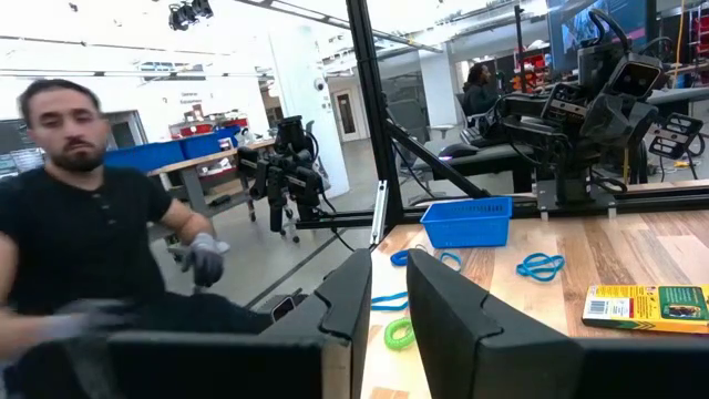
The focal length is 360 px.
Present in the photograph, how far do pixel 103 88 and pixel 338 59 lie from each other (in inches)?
107.42

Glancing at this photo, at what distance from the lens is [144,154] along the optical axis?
9.056 feet

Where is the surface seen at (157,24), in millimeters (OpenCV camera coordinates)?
(-2330, -2098, 4222)

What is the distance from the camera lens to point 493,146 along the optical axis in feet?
3.81

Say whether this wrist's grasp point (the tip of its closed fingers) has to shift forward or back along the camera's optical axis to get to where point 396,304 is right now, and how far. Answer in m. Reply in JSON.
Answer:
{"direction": "forward", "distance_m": 0.394}

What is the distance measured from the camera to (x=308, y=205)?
0.94m

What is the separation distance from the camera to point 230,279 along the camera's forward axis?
3.00m

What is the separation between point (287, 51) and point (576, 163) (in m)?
3.64

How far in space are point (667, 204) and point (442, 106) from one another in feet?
14.00

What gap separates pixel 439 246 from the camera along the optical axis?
0.65m

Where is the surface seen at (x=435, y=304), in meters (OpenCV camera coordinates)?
(0.018, 0.022, 0.079)

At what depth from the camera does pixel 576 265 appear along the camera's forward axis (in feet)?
1.65

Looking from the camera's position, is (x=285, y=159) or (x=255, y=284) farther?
(x=255, y=284)

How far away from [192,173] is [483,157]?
290.9 cm

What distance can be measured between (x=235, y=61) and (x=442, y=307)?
199.99 inches

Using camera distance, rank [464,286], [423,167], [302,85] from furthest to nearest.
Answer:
1. [302,85]
2. [423,167]
3. [464,286]

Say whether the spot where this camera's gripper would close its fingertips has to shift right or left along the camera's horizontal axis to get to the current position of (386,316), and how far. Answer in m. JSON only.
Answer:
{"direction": "right", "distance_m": 0.031}

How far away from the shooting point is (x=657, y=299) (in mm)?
370

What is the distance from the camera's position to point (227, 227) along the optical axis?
464.8cm

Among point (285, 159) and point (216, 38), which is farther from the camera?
point (216, 38)

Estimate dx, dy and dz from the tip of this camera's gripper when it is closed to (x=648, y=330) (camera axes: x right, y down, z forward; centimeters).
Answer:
(28.1, 10.9, 24.6)

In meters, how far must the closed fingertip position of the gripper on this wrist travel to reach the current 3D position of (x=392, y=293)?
0.45

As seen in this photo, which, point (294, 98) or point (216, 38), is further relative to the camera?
point (216, 38)

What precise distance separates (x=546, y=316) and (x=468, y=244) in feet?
0.75

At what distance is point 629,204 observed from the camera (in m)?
0.63

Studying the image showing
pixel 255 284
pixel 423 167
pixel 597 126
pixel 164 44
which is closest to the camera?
pixel 597 126

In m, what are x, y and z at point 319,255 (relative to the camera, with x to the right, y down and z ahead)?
(-0.310, 0.460, 3.148)
